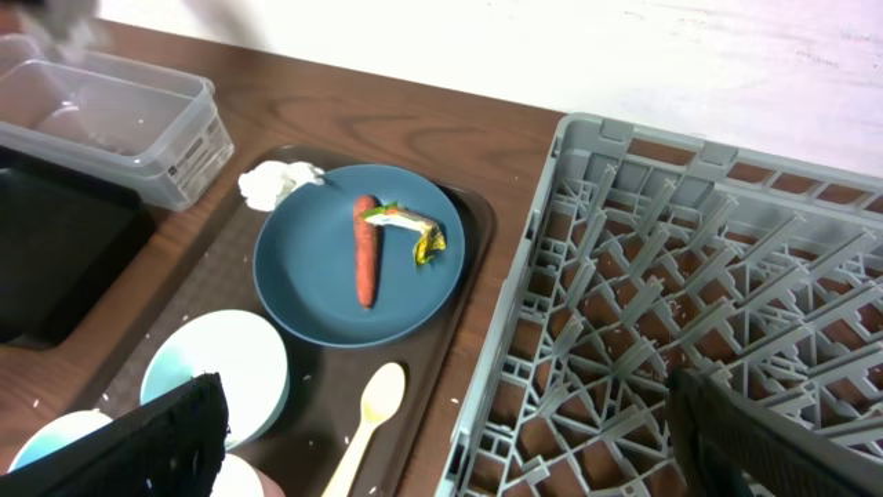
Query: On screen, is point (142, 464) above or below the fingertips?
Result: below
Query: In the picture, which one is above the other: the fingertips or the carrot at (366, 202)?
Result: the carrot at (366, 202)
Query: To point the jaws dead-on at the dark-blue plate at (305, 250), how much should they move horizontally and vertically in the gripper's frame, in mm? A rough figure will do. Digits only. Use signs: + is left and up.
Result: [141, -129]
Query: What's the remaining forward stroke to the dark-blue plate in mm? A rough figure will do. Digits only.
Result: 354
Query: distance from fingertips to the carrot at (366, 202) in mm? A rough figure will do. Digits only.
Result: 402
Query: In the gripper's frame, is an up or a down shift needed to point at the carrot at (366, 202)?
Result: down
